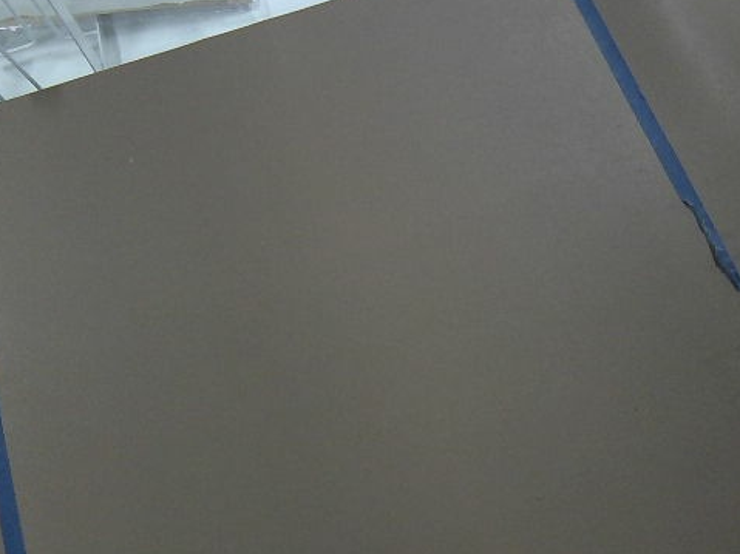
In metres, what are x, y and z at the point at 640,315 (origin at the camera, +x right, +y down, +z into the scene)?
(0.147, 0.021, 0.393)

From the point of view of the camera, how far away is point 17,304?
403mm

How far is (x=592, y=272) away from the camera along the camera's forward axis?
0.401 meters

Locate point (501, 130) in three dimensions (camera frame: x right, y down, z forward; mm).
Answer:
(78, -87, 429)

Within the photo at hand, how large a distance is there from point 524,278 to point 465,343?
0.050 meters

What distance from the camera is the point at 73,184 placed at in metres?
0.425

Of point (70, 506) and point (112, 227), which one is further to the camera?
point (112, 227)

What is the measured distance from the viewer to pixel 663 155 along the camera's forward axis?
42.2 cm

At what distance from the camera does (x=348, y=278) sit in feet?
1.323

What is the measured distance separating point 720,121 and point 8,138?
0.428 meters

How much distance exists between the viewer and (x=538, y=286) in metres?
0.400

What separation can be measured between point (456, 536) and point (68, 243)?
0.884ft

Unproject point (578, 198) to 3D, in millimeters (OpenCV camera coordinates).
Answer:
(120, -45, 415)

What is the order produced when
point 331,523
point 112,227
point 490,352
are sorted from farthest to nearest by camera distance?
point 112,227 > point 490,352 > point 331,523

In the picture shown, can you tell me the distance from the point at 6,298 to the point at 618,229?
349 mm

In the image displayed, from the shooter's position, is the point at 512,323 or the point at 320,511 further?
the point at 512,323

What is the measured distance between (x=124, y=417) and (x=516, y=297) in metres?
0.222

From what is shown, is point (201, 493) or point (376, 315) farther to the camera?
point (376, 315)

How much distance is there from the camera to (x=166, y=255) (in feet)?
1.345

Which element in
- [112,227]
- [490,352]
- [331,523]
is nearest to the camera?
[331,523]

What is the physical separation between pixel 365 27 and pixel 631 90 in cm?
16.8

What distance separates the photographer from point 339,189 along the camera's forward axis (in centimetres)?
42.0

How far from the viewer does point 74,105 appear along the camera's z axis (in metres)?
0.441
